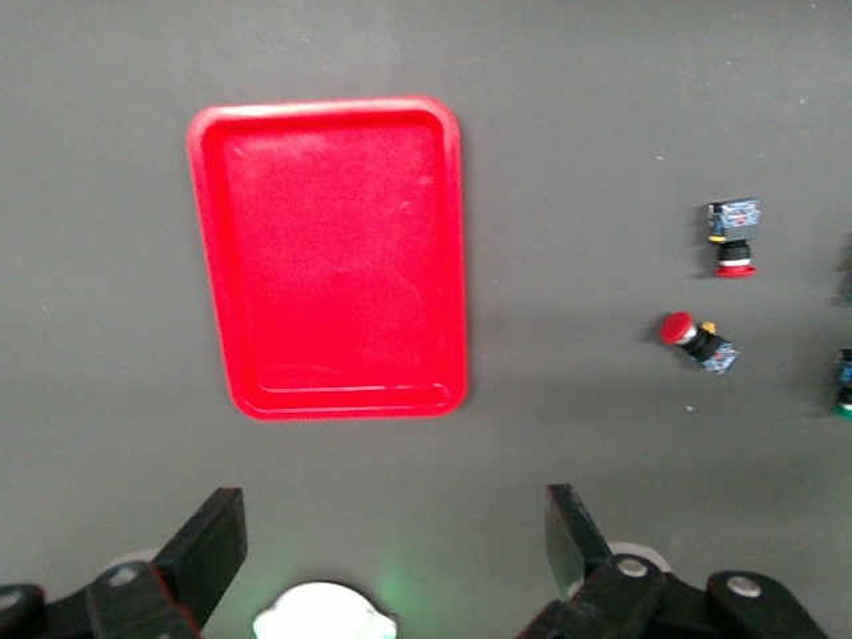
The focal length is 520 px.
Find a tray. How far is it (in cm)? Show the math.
Pixel: (332, 253)
Edges: (321, 103), (338, 418)
Size in the image = √((338 − 321)² + (418 − 103)²) = 315 px
True size ≈ 33.0 cm
Distance = focal length × true size / size in the image = 520 × 33.0 / 315 = 54.5 cm
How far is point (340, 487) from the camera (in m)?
0.632
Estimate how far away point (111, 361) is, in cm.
59.0
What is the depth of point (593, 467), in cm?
61.7
